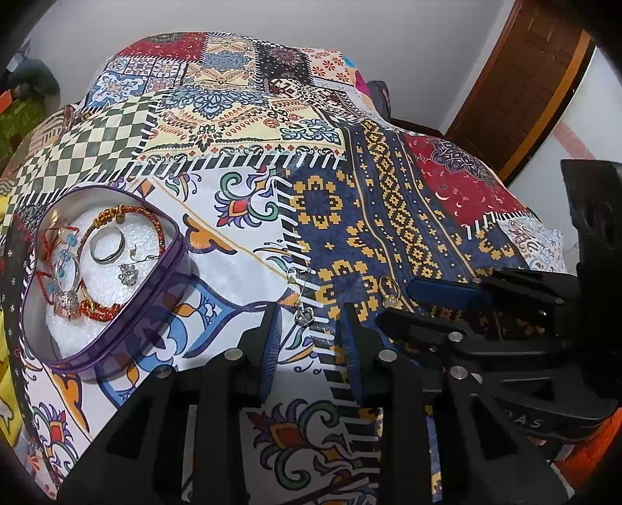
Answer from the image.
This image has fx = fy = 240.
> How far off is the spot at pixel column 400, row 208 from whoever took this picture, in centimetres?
approx. 20.2 centimetres
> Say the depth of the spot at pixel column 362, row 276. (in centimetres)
approx. 14.8 centimetres
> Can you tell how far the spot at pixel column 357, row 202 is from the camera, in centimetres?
approx. 18.8 centimetres
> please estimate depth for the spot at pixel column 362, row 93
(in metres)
approx. 0.593 metres
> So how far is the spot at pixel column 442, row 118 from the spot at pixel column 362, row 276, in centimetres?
approx. 228.1 centimetres
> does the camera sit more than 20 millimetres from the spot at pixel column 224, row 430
yes
